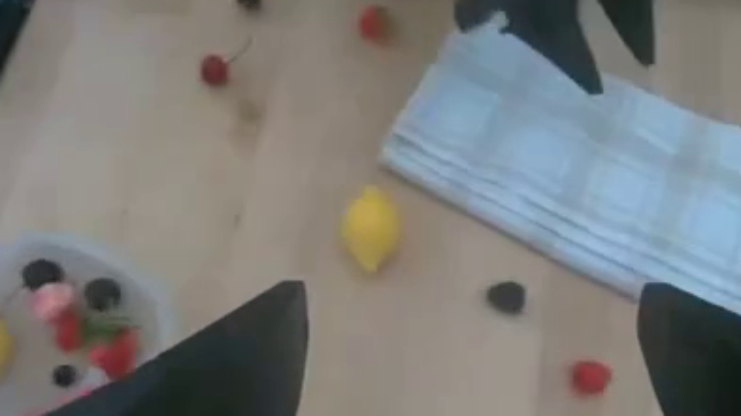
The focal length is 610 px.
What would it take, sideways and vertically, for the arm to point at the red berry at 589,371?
Right 117 mm, down 191 mm.
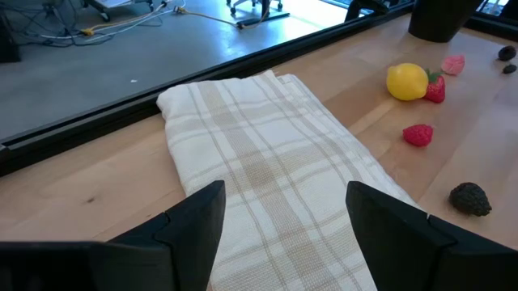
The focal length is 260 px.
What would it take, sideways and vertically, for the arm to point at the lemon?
Right 170 mm, up 27 mm.
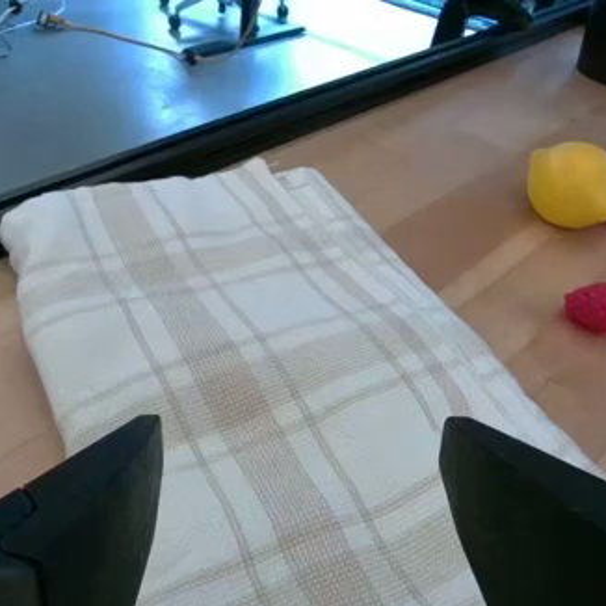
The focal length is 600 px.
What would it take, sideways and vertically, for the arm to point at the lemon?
Right 169 mm, up 25 mm.
